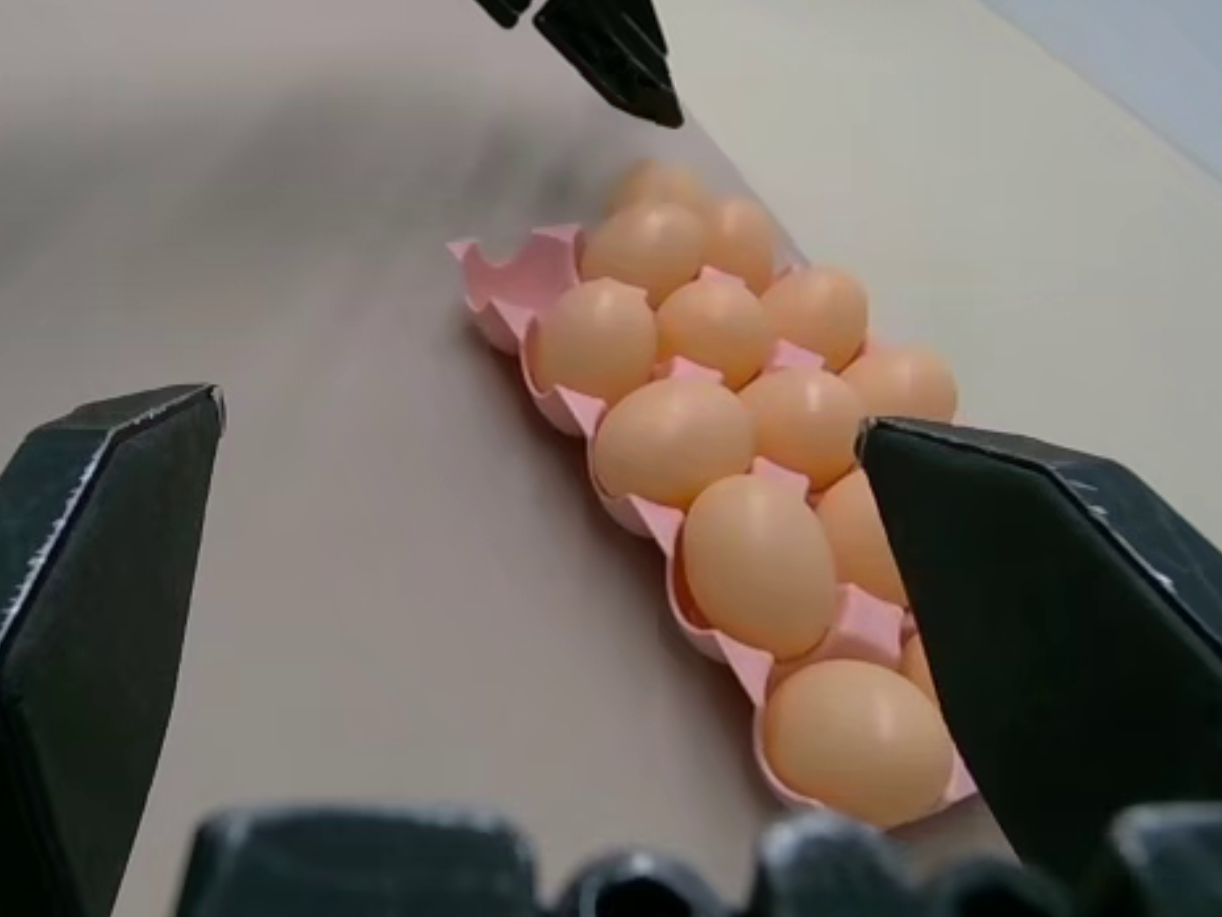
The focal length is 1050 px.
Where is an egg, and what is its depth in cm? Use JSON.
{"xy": [851, 736], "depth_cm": 24.4}
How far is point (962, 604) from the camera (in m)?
0.086
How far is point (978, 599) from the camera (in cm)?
8.3
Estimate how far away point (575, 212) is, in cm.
46.5
